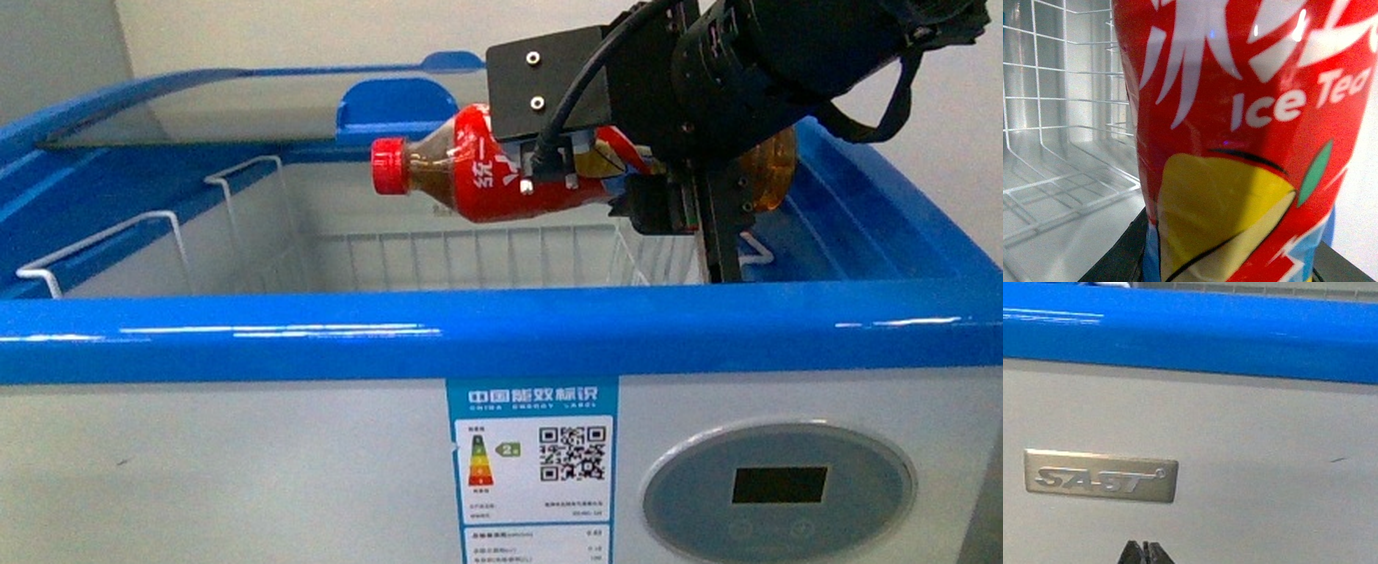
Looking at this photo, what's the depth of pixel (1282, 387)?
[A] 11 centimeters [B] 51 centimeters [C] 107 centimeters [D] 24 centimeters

[D] 24 centimeters

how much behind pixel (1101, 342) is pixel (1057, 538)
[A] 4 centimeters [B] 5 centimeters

[B] 5 centimeters

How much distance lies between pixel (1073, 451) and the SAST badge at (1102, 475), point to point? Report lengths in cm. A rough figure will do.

2 centimeters

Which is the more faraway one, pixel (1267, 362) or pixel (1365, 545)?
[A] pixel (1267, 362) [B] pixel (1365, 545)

[B] pixel (1365, 545)

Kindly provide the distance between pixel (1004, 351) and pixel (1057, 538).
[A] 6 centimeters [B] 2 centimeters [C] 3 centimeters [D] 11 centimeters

[D] 11 centimeters

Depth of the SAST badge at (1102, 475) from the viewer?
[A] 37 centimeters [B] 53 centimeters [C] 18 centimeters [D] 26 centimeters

[D] 26 centimeters

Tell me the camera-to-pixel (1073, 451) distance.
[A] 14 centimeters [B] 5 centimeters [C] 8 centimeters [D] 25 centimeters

[D] 25 centimeters

